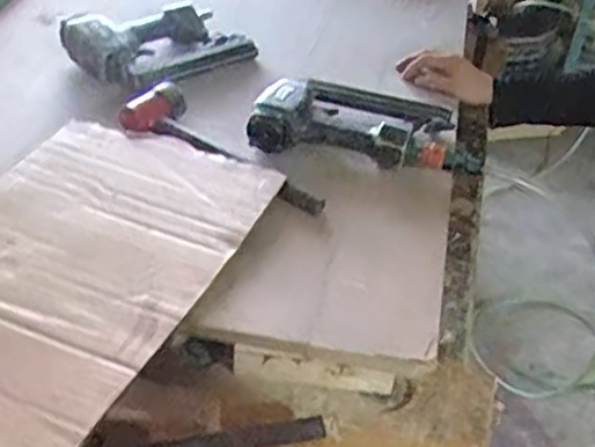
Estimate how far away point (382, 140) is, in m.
0.90
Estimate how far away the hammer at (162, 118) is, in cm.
86.9
